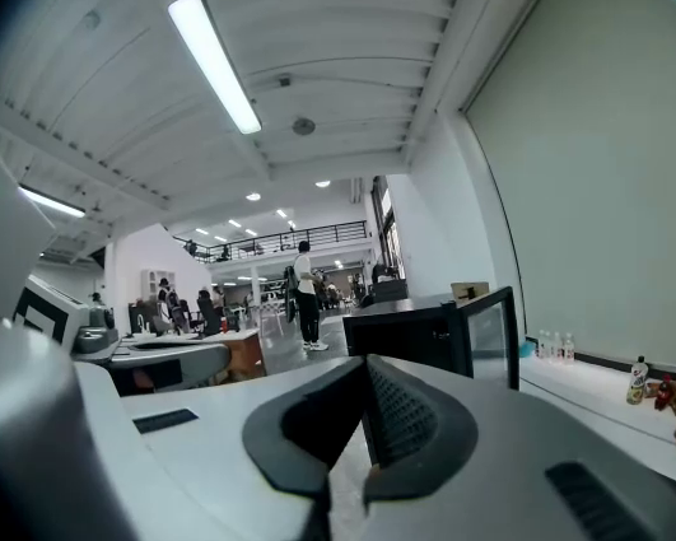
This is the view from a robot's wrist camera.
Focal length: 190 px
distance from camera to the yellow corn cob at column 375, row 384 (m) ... not found
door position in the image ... column 493, row 337
